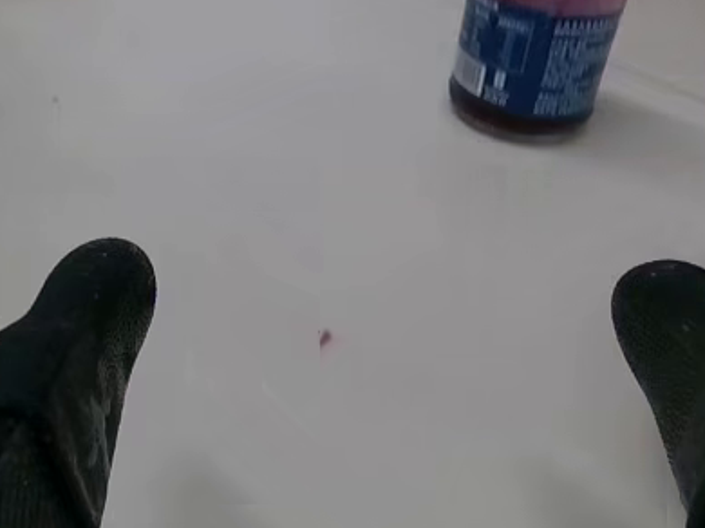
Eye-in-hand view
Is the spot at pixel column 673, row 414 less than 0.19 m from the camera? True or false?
true
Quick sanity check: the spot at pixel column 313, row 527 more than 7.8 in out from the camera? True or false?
false
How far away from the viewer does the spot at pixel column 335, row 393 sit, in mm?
177 mm
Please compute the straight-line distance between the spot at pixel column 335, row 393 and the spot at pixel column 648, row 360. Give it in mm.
92 mm
